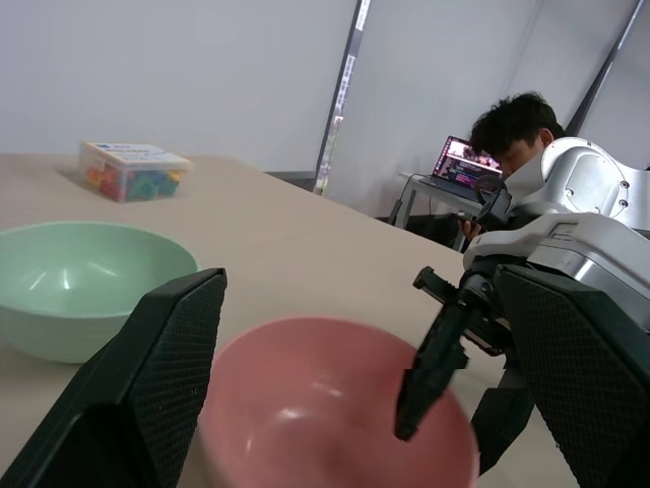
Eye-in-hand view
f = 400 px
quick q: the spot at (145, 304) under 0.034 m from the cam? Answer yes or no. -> no
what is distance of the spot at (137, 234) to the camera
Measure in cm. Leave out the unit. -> 32.6
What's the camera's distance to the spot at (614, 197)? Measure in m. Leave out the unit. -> 0.224
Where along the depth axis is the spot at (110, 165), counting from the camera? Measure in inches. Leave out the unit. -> 20.7
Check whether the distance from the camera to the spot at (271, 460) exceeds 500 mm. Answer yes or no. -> no
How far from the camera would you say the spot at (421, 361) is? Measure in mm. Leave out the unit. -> 200
